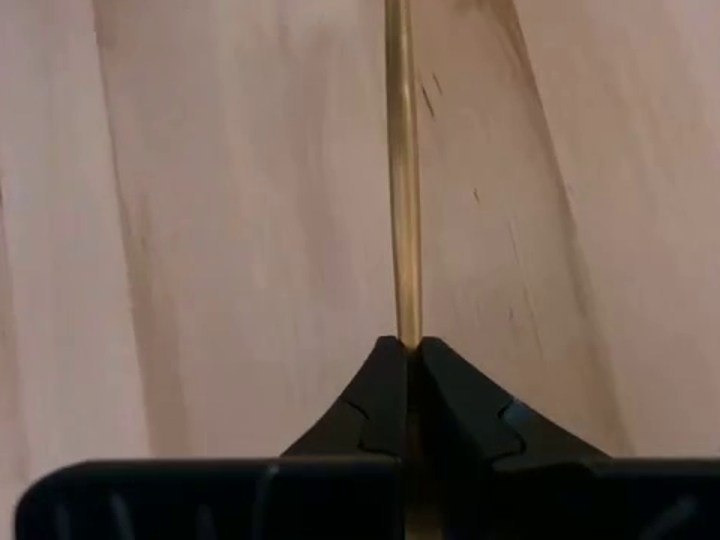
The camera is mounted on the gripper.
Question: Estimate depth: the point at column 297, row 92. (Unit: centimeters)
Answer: approx. 15.2 centimeters

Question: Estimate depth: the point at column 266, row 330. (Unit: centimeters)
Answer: approx. 14.6 centimeters

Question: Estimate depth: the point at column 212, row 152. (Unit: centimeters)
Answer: approx. 15.6 centimeters

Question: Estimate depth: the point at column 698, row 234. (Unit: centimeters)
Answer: approx. 12.2 centimeters

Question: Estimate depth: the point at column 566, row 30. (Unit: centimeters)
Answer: approx. 13.5 centimeters

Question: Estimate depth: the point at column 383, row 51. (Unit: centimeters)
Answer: approx. 14.7 centimeters

